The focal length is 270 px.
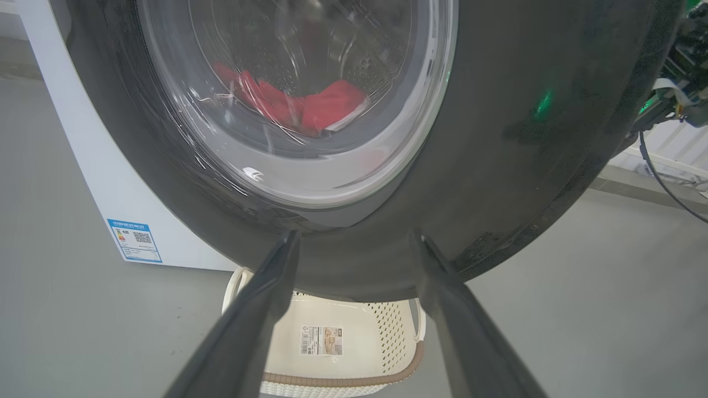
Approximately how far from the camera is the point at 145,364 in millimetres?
401

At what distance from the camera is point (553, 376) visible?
61.1 centimetres

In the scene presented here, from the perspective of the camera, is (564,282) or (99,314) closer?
(99,314)

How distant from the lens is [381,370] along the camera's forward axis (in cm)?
50.0

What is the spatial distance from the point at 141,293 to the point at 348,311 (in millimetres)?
387

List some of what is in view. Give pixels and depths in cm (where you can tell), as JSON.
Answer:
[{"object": "cream basket", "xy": [343, 382]}, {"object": "blue label", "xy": [134, 241], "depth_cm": 47.7}]

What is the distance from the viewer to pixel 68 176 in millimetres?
578

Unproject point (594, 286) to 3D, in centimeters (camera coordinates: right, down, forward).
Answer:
(84.1, 25.9, 91.8)

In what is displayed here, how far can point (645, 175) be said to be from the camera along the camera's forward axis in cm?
151.1

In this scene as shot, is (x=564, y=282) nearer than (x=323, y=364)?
No

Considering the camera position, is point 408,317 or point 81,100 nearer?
point 81,100

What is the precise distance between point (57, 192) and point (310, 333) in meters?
0.620

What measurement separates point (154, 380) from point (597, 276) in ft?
4.352

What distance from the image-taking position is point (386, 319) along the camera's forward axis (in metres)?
0.550

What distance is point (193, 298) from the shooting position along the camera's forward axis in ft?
1.622

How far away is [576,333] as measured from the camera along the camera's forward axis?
73.4 centimetres

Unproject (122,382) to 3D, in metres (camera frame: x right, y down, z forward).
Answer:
(-0.339, 0.248, 0.375)

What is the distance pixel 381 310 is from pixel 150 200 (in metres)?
0.468
